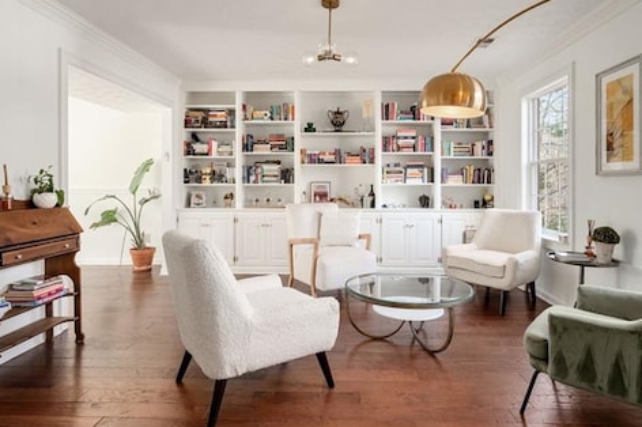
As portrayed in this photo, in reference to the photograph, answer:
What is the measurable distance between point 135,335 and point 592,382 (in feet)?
9.85

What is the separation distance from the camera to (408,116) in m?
5.15

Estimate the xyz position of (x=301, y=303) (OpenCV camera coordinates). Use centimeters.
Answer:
(-10, 49, 222)

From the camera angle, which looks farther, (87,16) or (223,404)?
(87,16)

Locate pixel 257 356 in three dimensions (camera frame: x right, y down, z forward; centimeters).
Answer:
(-32, 72, 210)

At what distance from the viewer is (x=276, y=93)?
5.44 metres

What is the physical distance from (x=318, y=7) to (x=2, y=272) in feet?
9.31

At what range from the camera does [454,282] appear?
3189mm

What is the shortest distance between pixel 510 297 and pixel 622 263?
1.40m

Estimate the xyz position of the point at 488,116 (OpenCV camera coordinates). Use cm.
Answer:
(220, -127, 508)

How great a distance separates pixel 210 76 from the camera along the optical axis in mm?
5059

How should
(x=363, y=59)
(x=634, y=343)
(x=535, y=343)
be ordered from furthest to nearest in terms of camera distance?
(x=363, y=59)
(x=535, y=343)
(x=634, y=343)

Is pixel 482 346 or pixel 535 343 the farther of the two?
pixel 482 346

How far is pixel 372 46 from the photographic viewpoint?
3.81m

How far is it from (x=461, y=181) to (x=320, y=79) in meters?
2.27

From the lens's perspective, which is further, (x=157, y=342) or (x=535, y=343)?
(x=157, y=342)

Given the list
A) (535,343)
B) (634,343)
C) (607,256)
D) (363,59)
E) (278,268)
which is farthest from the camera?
(278,268)

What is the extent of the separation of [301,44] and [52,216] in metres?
2.49

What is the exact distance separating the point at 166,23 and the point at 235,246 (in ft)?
9.18

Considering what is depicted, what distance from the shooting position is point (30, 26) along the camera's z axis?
2832 mm

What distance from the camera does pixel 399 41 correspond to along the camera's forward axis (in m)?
3.65

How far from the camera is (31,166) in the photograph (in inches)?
115

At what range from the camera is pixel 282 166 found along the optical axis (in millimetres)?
5518
